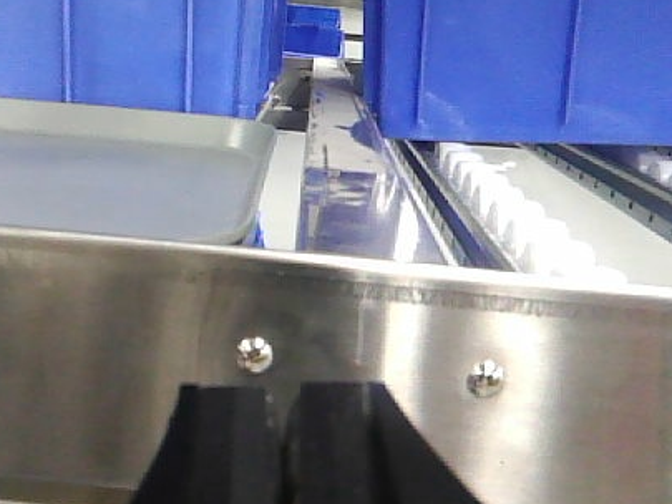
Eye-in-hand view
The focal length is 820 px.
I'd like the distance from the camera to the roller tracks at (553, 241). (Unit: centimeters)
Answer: 34.8 cm
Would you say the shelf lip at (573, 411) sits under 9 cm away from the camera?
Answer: nope
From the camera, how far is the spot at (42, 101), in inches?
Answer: 16.8 in
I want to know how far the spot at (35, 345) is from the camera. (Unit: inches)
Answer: 8.0 in
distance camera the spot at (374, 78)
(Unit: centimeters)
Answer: 59.9 cm
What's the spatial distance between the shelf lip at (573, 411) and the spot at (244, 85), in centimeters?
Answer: 28.4 cm
